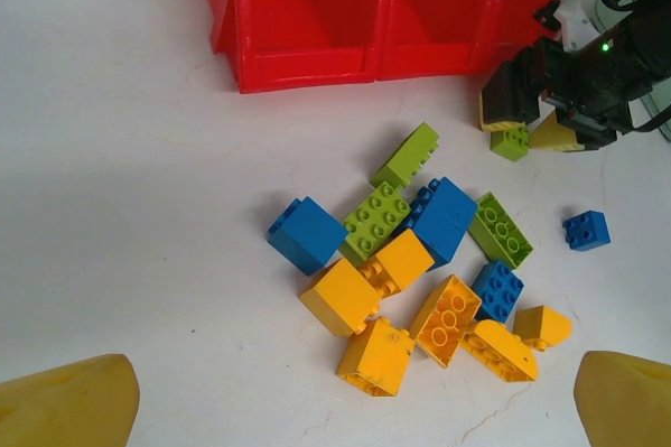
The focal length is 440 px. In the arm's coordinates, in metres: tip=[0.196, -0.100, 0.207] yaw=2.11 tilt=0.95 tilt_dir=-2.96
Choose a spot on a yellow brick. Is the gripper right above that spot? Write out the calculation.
Yellow brick: at (440, 325)
Going straight down, the gripper lands at: (210, 397)
Error right in the image ≈ 0.154 m
Error up in the image ≈ 0.048 m
Image right, in the arm's axes = (cos(yaw), sin(yaw)) = (cos(2.11), sin(2.11)) = (-0.513, 0.858)
Image up, in the arm's axes = (-sin(yaw), cos(yaw)) = (-0.858, -0.513)
Move = error right × image right + error up × image up = 0.154 × (-0.513, 0.858) + 0.048 × (-0.858, -0.513) = (-0.120, 0.108) m
Goal = tip + move = (0.196, -0.100) + (-0.120, 0.108) = (0.076, 0.008) m
Length of the move = √((-0.120)² + 0.108²) = 0.161 m
Lined up (within 0.02 m)? 0.161 ≥ 0.02, so no
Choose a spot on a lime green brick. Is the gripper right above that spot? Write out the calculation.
Lime green brick: at (381, 213)
Going straight down, the gripper lands at: (210, 397)
Error right in the image ≈ 0.108 m
Error up in the image ≈ 0.128 m
Image right, in the arm's axes = (cos(yaw), sin(yaw)) = (cos(2.11), sin(2.11)) = (-0.513, 0.858)
Image up, in the arm's axes = (-sin(yaw), cos(yaw)) = (-0.858, -0.513)
Move = error right × image right + error up × image up = 0.108 × (-0.513, 0.858) + 0.128 × (-0.858, -0.513) = (-0.165, 0.027) m
Goal = tip + move = (0.196, -0.100) + (-0.165, 0.027) = (0.031, -0.073) m
Length of the move = √((-0.165)² + 0.027²) = 0.167 m
Lined up (within 0.02 m)? 0.167 ≥ 0.02, so no
